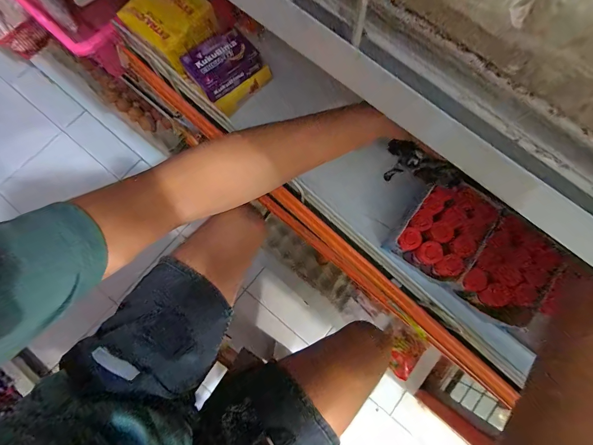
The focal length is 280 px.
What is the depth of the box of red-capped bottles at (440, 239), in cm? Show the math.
Edge pixels: (473, 188), (419, 270)
Actual size ≈ 11.5 cm
Size in the image = sqrt((473 - 419)^2 + (270 - 188)^2) = 98 px
Distance = focal length * actual size / size in the image = 280 * 11.5 / 98 = 32.9 cm
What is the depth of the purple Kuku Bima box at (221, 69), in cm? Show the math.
Edge pixels: (195, 82), (249, 41)
Actual size ≈ 8.9 cm
Size in the image = sqrt((249 - 195)^2 + (82 - 41)^2) = 68 px
Distance = focal length * actual size / size in the image = 280 * 8.9 / 68 = 36.6 cm
